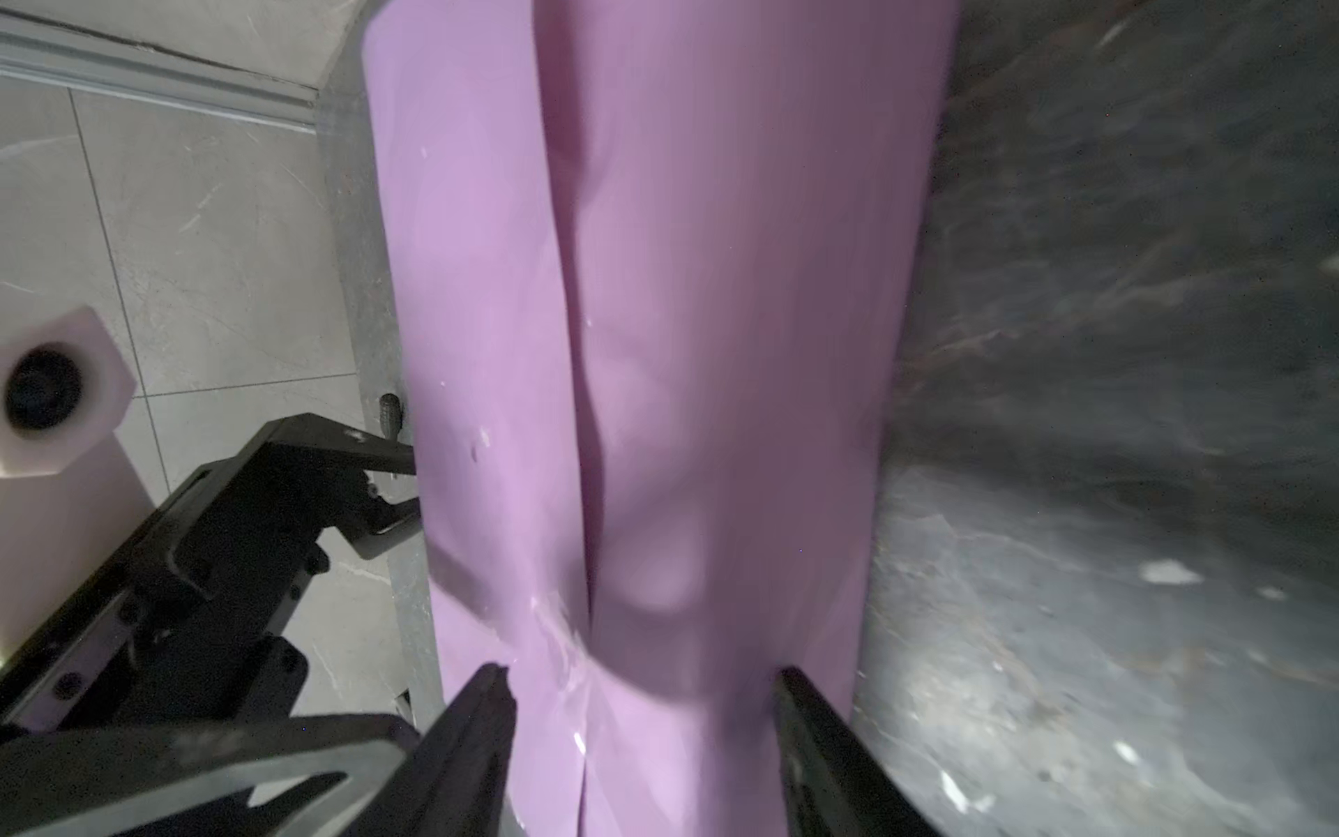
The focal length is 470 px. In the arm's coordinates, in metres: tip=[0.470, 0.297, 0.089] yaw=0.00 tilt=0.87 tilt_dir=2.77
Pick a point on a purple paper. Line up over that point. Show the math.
Purple paper: at (653, 172)
Going straight down, the gripper lands at: (636, 687)
Error right in the picture ≈ 0.008 m
Error up in the picture ≈ 0.088 m
Picture right, in the arm's axes = (cos(yaw), sin(yaw)) = (cos(0.00), sin(0.00)) = (1.000, 0.000)
Picture up, in the arm's axes = (-sin(yaw), cos(yaw)) = (0.000, 1.000)
Move = error right × picture right + error up × picture up = 0.008 × (1.000, 0.000) + 0.088 × (0.000, 1.000) = (0.008, 0.088) m
Goal = tip + move = (0.470, 0.297) + (0.008, 0.088) = (0.478, 0.385) m
Distance to move = √(0.008² + 0.088²) = 0.088 m
Lined up before the move (within 0.02 m)? 0.088 ≥ 0.02, so no
